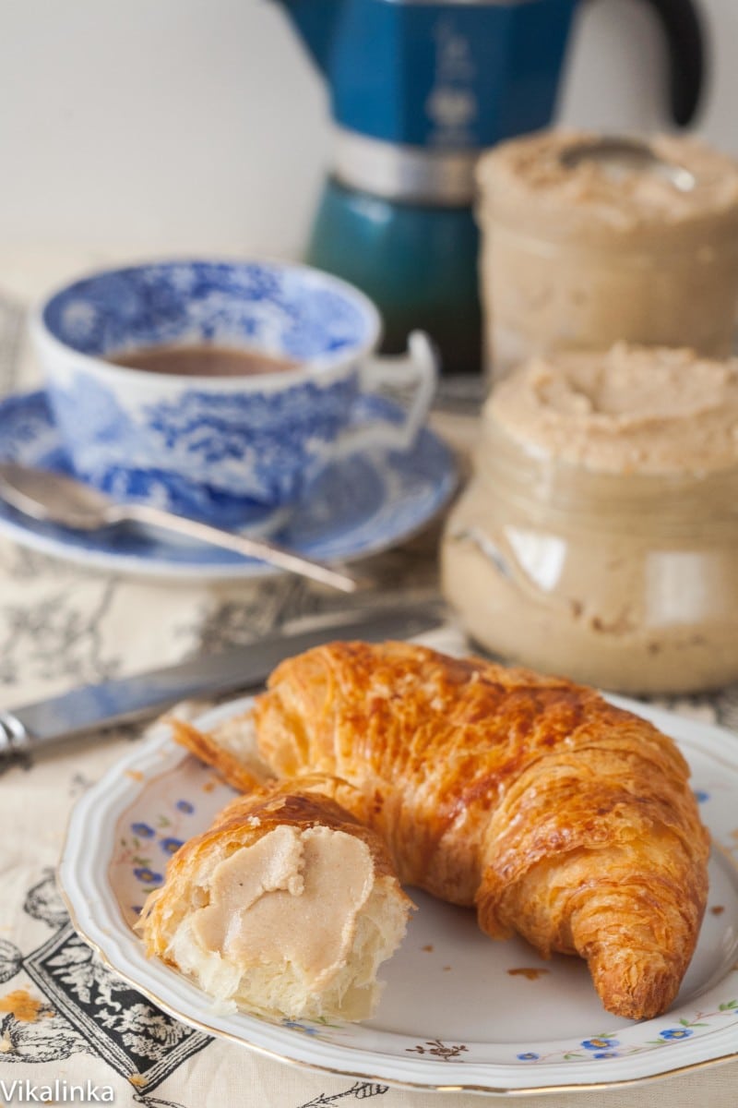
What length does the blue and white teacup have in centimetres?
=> 12.3 cm
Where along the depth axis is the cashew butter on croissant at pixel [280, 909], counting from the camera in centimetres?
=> 44.6 cm
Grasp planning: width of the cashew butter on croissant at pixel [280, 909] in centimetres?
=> 5.6 cm
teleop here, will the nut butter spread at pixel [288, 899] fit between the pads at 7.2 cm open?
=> yep
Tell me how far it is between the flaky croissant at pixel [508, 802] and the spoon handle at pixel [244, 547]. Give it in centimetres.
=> 18.3 cm
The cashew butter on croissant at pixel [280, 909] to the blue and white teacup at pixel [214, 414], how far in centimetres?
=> 22.4 cm
